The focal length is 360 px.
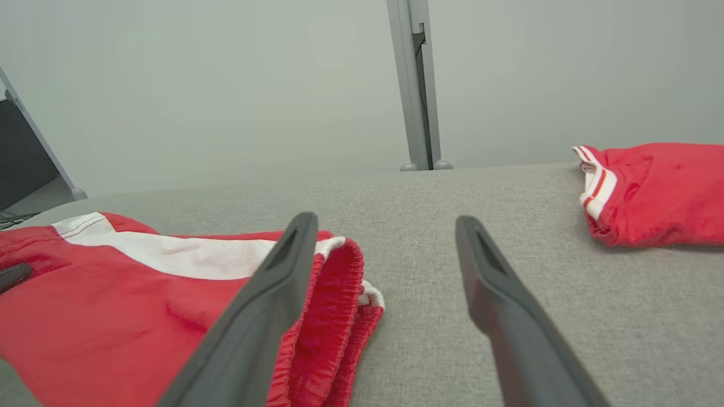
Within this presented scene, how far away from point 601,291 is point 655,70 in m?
0.54

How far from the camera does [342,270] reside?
0.654ft

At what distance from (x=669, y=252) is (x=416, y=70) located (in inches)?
20.49

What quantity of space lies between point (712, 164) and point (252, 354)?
14.46 inches

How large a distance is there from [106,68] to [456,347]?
37.35 inches

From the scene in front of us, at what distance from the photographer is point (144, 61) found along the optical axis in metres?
0.78

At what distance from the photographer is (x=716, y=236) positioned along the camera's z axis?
8.34 inches

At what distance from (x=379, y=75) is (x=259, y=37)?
239 millimetres

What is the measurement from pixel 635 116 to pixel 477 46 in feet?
1.00

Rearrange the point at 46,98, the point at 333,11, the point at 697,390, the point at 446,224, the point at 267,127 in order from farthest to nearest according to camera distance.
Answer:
the point at 46,98 → the point at 267,127 → the point at 333,11 → the point at 446,224 → the point at 697,390

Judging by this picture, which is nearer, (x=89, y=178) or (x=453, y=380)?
(x=453, y=380)

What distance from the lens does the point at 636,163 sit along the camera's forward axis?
0.967ft

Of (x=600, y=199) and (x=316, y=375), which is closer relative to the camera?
(x=316, y=375)

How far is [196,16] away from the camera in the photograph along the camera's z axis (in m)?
0.69

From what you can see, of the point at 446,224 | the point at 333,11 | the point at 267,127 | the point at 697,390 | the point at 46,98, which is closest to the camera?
the point at 697,390

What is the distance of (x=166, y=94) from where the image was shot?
806 mm

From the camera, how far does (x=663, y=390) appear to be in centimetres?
15.6

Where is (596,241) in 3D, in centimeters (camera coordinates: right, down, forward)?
(17.4, 2.8, 24.9)

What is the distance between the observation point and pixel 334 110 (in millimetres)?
720

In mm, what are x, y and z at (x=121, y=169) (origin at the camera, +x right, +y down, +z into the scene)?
(-624, -89, 961)

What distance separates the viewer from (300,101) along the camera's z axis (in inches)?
28.73

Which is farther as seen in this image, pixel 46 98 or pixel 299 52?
pixel 46 98

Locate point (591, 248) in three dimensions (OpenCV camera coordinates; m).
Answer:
(0.168, 0.032, 0.244)
